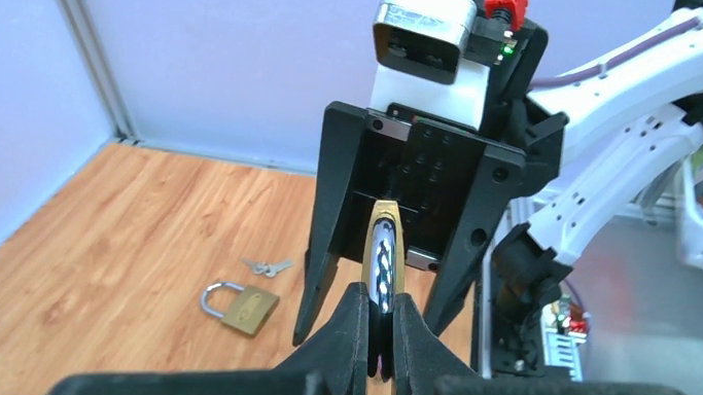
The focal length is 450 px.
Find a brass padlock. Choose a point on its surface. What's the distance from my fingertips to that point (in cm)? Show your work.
Where the fingertips would meet: pixel (381, 297), depth: about 14.9 cm
Brass padlock: pixel (249, 310), depth: about 58.8 cm
Ahead = object depth - fingertip depth = 58.8 - 14.9 = 43.9 cm
Right of the fingertips: about -17.7 cm
Down from the fingertips: about 7.1 cm
Total distance = sqrt(ahead^2 + right^2 + down^2) = sqrt(43.9^2 + (-17.7)^2 + 7.1^2) = 47.9 cm
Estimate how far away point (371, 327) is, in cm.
11.6
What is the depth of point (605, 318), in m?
0.64
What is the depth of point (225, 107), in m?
0.83
